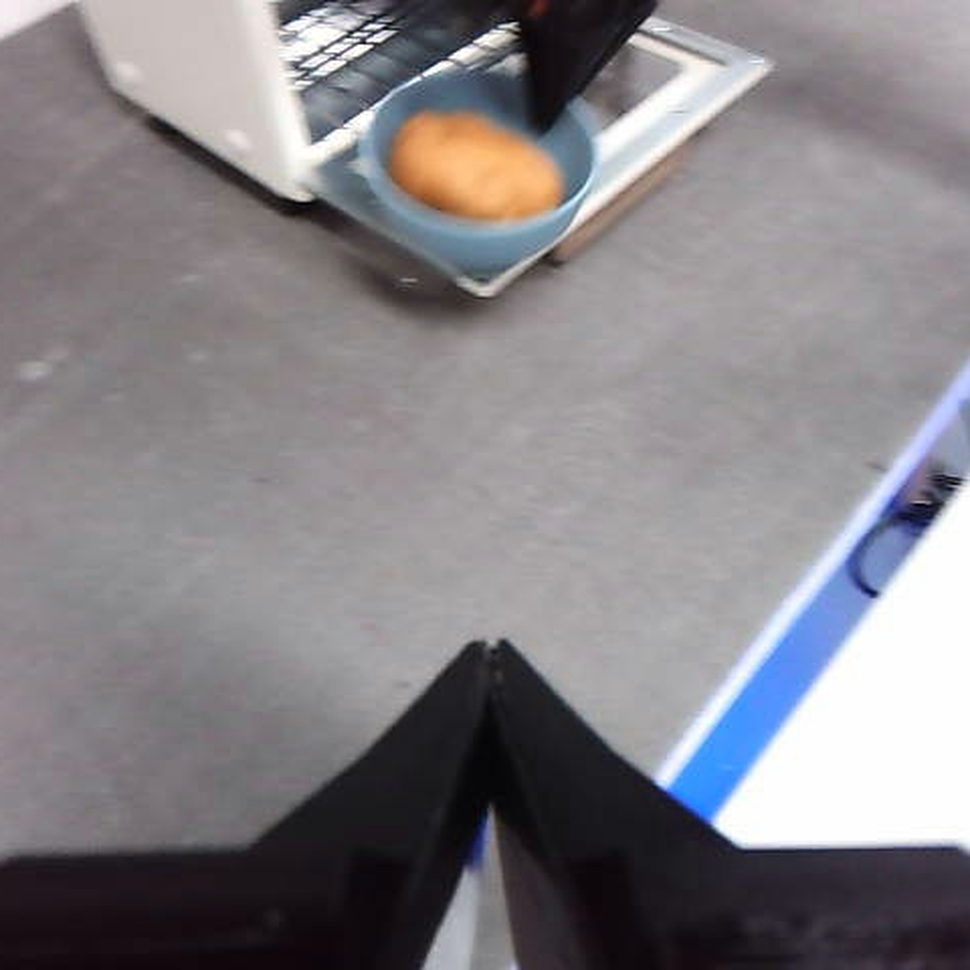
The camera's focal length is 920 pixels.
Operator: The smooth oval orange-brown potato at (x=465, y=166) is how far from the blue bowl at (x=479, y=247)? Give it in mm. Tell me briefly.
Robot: roughly 50 mm
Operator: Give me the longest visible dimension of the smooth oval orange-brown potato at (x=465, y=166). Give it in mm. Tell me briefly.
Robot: It measures roughly 100 mm.
